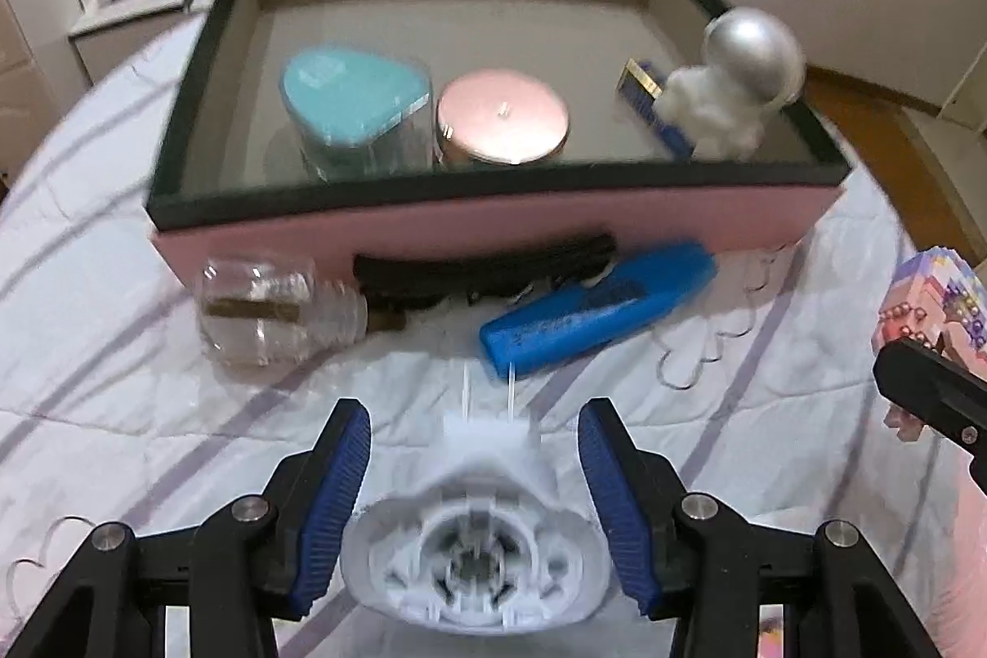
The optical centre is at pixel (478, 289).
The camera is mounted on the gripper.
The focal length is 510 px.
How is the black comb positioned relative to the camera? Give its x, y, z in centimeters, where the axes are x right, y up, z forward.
[0.4, 0.5, 17.5]
